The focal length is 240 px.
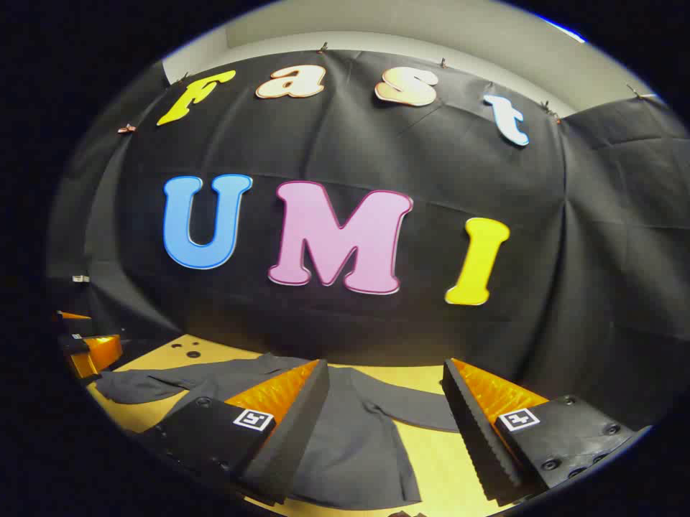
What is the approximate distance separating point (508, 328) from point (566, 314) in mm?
241

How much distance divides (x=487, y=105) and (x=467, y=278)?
0.687 m

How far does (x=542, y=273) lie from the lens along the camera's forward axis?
594mm

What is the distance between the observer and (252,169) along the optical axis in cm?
53.9

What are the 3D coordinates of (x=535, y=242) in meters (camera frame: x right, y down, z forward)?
(0.630, -0.069, 0.577)

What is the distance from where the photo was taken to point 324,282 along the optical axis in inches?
23.63

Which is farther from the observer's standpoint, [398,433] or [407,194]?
[407,194]

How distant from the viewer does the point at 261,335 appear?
67.5cm

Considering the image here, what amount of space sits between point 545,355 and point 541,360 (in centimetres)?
2.9

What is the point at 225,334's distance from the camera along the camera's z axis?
68.6 cm

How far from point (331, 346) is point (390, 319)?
216mm

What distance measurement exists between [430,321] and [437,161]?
540 mm

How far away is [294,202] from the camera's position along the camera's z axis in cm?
55.2

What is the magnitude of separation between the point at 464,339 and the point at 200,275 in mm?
903

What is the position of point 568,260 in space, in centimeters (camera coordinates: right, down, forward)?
(79.1, -0.1, 53.4)

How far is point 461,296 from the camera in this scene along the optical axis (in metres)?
0.622

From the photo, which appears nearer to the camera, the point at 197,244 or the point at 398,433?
the point at 398,433

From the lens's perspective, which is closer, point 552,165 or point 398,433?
point 398,433

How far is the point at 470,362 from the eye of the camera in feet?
2.319

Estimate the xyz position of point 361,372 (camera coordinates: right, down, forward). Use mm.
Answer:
(38, 392, 622)

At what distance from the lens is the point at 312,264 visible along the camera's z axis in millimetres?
586
